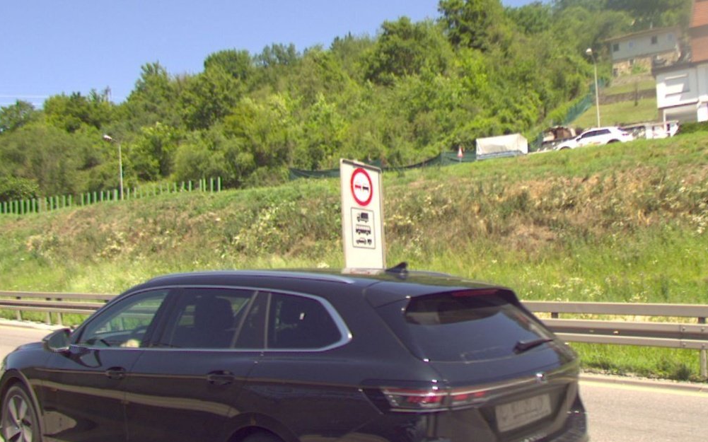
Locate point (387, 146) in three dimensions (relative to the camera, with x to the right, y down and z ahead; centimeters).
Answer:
(296, -637, 6225)

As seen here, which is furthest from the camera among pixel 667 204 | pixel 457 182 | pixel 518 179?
pixel 457 182

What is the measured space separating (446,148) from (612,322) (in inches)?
2266

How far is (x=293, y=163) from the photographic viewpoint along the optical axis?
63.9 metres

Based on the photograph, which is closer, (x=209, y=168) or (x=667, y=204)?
(x=667, y=204)

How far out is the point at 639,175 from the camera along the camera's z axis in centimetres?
2951

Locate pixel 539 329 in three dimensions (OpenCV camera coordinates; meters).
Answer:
(0.74, 0.42, 2.77)

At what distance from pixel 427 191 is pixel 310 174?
90.4 feet

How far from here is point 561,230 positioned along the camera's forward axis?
92.2 feet

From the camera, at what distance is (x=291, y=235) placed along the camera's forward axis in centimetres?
3417

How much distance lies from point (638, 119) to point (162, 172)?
46165 millimetres

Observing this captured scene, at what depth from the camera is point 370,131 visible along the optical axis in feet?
202

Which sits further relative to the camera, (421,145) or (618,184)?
(421,145)

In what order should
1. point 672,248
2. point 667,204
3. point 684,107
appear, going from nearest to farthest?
point 672,248 → point 667,204 → point 684,107

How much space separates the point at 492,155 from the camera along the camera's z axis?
40.9 metres

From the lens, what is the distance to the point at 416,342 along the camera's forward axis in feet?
15.5

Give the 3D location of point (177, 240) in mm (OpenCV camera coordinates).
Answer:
(-9849, 1084, 39495)

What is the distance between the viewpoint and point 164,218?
143 ft

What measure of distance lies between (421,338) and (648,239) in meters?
22.2

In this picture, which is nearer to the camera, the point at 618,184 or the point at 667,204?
the point at 667,204

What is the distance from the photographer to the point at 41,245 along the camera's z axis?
4533 centimetres

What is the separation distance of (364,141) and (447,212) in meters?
29.3

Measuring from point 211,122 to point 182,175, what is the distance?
14.1 metres
